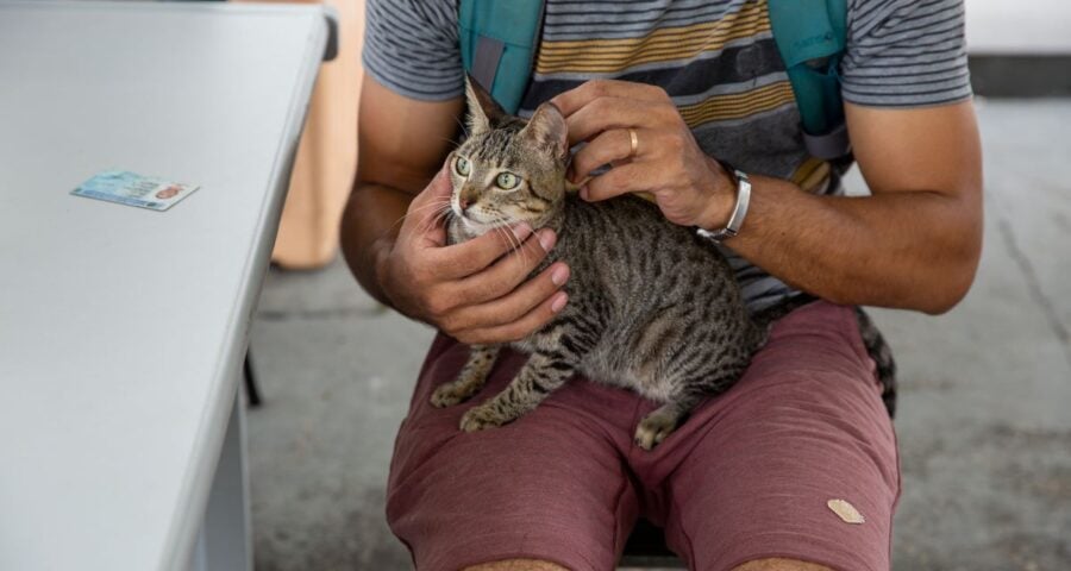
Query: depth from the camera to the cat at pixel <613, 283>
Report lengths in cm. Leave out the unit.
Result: 154
